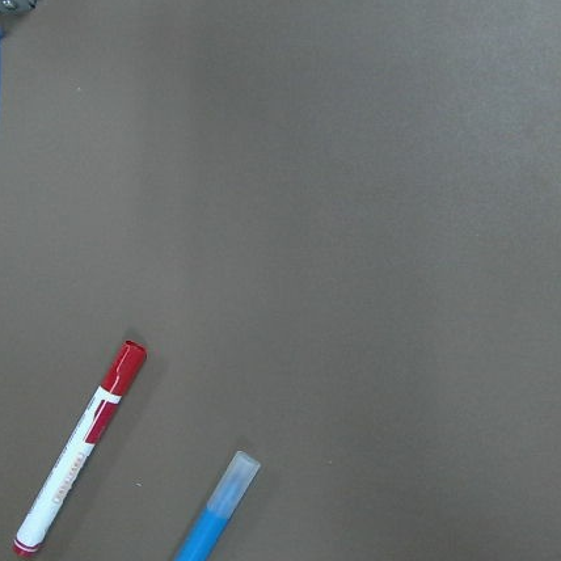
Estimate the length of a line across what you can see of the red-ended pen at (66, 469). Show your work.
Actual size: about 14.4 cm
Edges: (20, 553), (137, 344)
Apparent size = sqrt((137 - 20)^2 + (553 - 344)^2) = 240 px
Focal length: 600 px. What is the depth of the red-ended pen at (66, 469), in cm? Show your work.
Depth = focal length * actual size / apparent size = 600 * 14.4 / 240 = 36.0 cm
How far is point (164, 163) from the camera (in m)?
0.38
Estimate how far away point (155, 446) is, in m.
0.36
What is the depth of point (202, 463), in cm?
35.6
